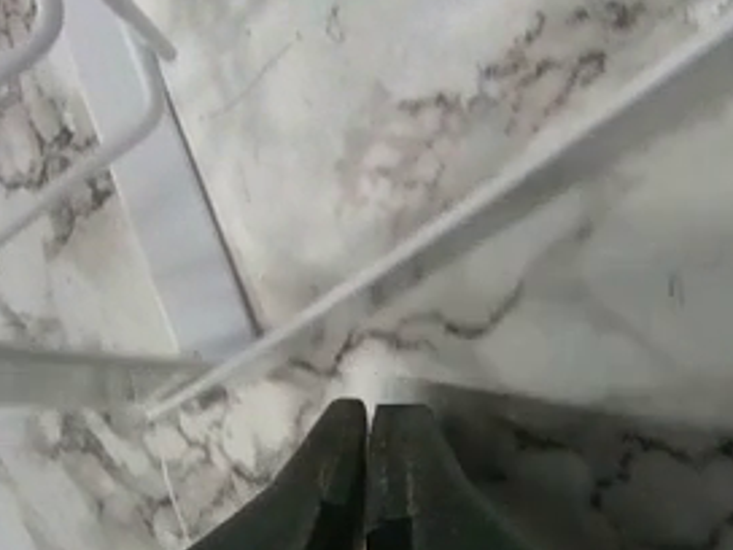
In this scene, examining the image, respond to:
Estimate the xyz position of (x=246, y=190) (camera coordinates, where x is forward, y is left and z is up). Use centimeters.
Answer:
(17.9, 2.0, 1.4)

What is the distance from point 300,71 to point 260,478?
0.269ft

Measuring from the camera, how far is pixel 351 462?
12.8 cm

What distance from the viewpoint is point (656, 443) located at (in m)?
0.12

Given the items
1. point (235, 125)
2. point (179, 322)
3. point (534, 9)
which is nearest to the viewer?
point (534, 9)

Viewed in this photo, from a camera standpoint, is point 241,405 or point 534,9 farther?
point 241,405

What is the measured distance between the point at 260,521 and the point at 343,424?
37mm

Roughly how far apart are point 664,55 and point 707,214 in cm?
1.6

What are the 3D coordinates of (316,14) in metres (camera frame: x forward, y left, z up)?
(0.150, 0.007, 0.036)

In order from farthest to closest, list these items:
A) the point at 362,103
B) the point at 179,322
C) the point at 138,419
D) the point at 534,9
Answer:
the point at 138,419, the point at 179,322, the point at 362,103, the point at 534,9

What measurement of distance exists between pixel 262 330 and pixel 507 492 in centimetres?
6.2

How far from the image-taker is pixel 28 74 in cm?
25.5

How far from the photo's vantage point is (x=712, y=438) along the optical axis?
108mm

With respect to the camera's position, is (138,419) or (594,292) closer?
(594,292)

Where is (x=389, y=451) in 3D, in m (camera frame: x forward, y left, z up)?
(0.125, -0.003, -0.021)

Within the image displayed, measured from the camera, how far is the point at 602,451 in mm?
122

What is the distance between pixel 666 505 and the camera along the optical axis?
116 millimetres

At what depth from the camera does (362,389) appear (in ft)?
0.54

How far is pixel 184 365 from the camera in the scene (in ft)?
0.66

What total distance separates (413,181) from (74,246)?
14.0 centimetres

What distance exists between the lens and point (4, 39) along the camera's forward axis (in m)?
0.26

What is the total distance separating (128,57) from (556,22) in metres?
0.11

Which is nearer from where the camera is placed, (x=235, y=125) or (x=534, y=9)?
(x=534, y=9)
